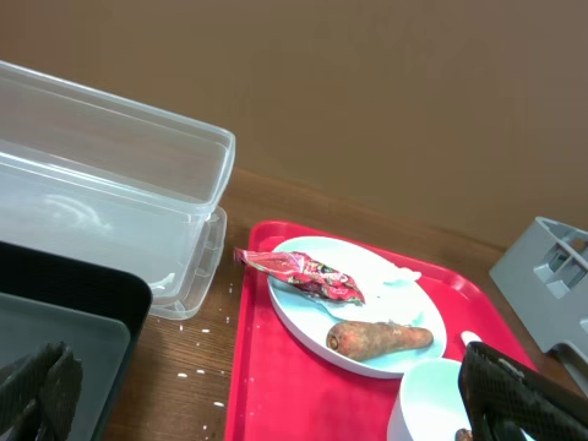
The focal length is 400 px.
Comparing pixel x=139, y=25 with pixel x=510, y=366, the nearer to the camera is pixel x=510, y=366.
Comparing pixel x=190, y=183 and pixel x=45, y=45, the more distant object is pixel x=45, y=45.
The camera's distance to pixel x=227, y=380 comes out to 0.286 m.
Between pixel x=304, y=359 and pixel x=184, y=18, the one closer to the camera is pixel x=304, y=359.
